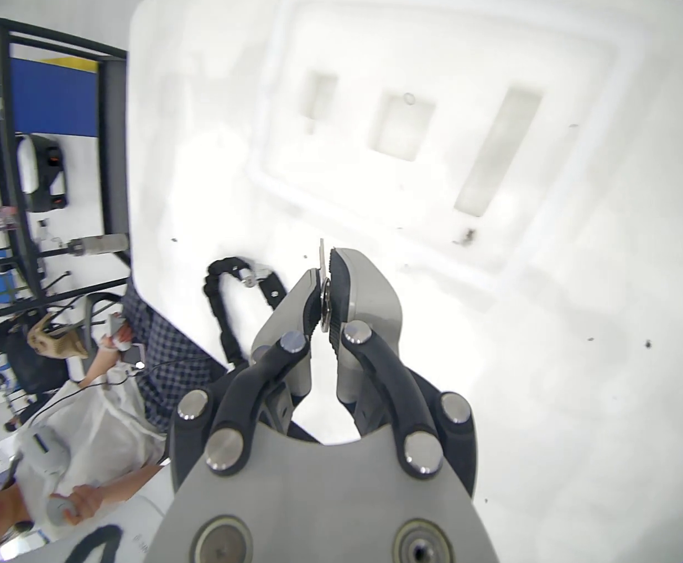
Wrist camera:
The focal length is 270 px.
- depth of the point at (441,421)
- 2.7 inches
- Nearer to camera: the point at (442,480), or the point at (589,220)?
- the point at (442,480)
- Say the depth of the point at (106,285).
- 35.9 inches
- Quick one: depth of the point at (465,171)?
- 8.5 inches
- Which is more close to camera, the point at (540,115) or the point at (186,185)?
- the point at (540,115)
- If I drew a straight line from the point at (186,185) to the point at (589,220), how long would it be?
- 21.0 inches
